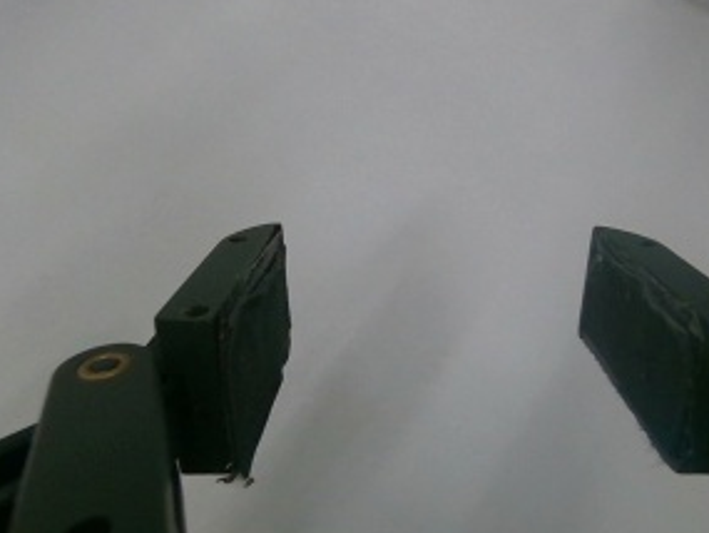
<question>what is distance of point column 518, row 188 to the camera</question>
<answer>roughly 17.6 centimeters</answer>
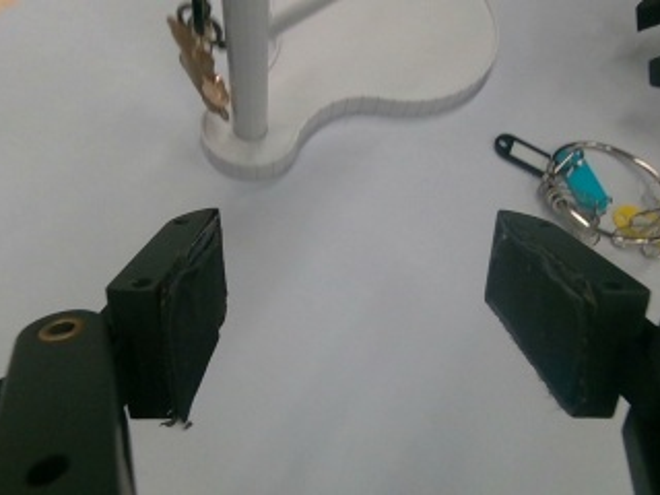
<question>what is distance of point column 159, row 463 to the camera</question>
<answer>roughly 20.5 centimeters</answer>
